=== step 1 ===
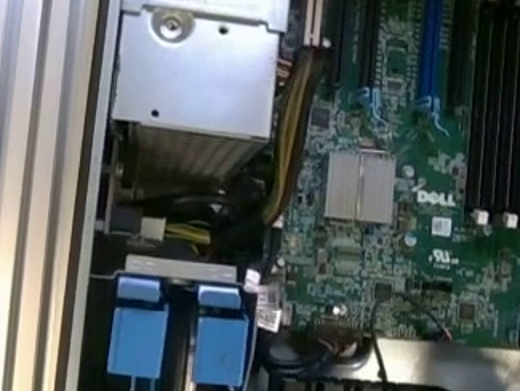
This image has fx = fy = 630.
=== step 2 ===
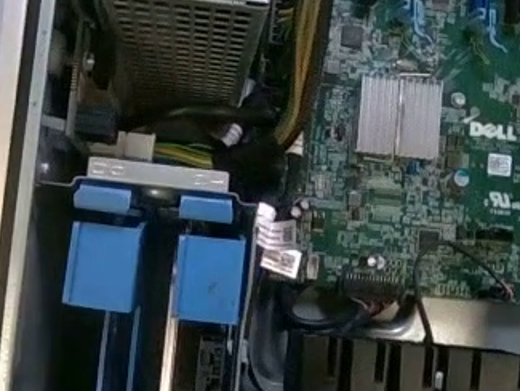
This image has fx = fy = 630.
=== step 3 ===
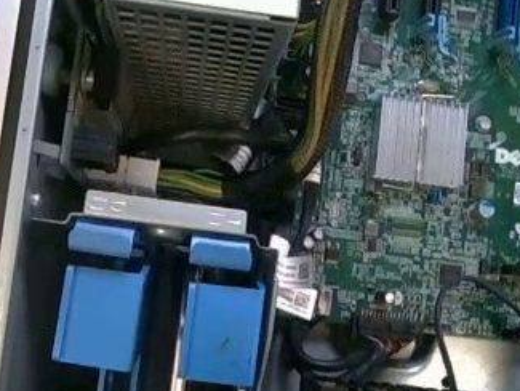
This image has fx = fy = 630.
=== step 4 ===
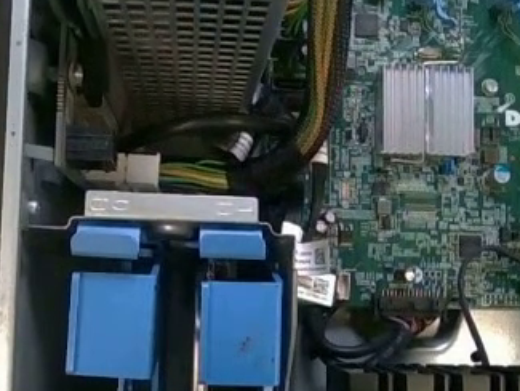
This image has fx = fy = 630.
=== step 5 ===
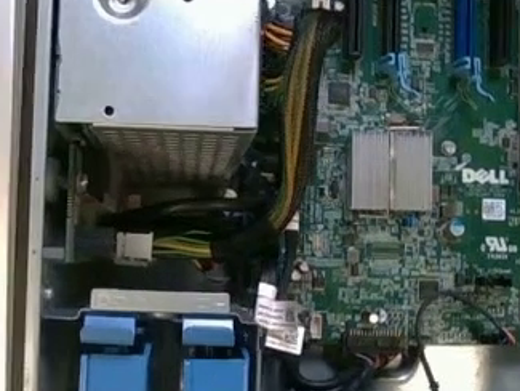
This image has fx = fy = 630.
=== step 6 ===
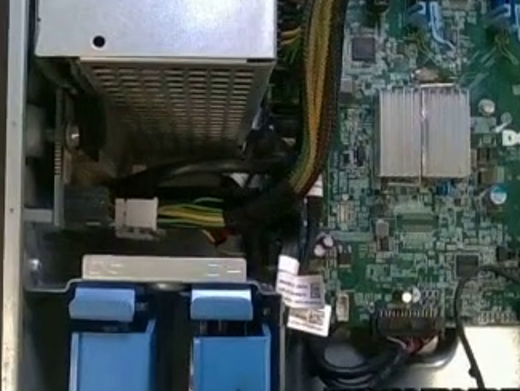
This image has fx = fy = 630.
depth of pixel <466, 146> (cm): 30.5
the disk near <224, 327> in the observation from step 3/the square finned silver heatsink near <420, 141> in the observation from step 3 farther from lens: square finned silver heatsink
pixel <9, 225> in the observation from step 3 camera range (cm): 15.0
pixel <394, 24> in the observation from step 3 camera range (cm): 33.2
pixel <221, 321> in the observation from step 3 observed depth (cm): 16.6
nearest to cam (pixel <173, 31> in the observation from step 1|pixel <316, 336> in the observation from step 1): pixel <173, 31> in the observation from step 1
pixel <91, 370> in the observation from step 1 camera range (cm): 26.1
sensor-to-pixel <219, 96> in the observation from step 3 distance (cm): 24.8
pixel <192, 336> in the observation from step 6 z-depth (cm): 16.9
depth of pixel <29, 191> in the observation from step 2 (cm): 17.7
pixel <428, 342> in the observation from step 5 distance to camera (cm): 34.2
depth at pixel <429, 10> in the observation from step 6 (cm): 31.1
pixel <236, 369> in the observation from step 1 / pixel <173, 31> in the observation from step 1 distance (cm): 13.4
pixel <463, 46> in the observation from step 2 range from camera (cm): 35.8
